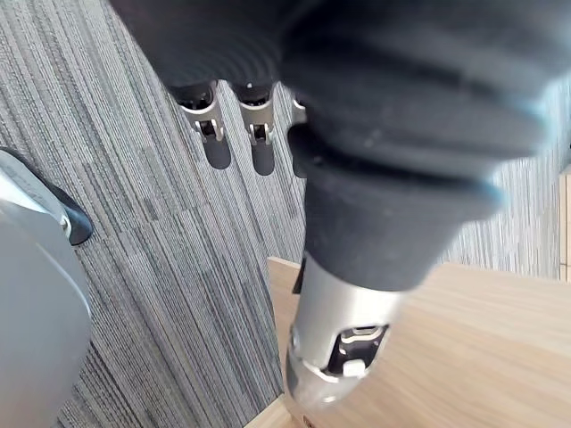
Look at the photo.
Looking through the camera, the spot at pixel [77, 214] is about 479 millimeters away.
Between the spot at pixel [351, 106] and the spot at pixel [47, 83], the one that comes first in depth is the spot at pixel [351, 106].
Measured point to point, the spot at pixel [77, 214] and the spot at pixel [196, 412] are 519 millimeters apart.
